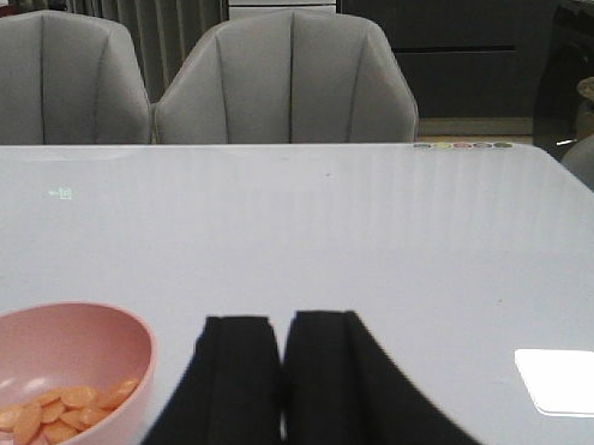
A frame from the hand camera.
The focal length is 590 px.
> Can you tell how far the spot at (143, 384) is from the camera?
31.4 centimeters
> Please report the distance between the lens and the spot at (437, 152).
83.7 centimeters
> Depth of the spot at (445, 366) from the viewer?
42.2 centimeters
> What distance is the spot at (363, 86) from the camera at?
108.3 centimeters
> Tell me the distance between the camera and the spot at (583, 286).
52.0 centimeters
> The spot at (391, 77) is how far from the camera?
104.5 centimeters
